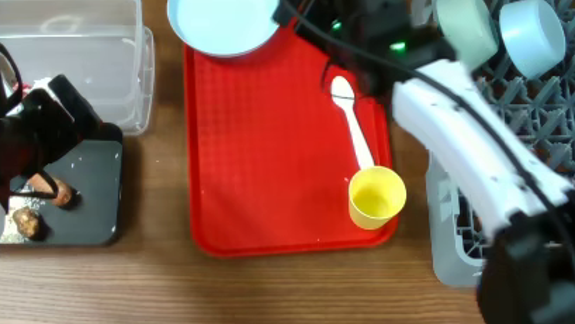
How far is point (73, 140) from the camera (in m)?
0.67
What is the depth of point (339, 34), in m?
0.70
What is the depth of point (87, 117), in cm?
68.2
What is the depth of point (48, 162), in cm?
67.5
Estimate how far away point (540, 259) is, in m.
0.47
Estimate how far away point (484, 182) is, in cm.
50.7
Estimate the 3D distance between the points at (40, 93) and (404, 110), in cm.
36.7
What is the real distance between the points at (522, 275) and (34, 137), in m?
0.46
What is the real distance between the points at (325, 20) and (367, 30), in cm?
12.0
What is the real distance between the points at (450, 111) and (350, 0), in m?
0.17
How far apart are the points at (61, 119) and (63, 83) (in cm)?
4.4
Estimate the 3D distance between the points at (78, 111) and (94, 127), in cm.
2.3
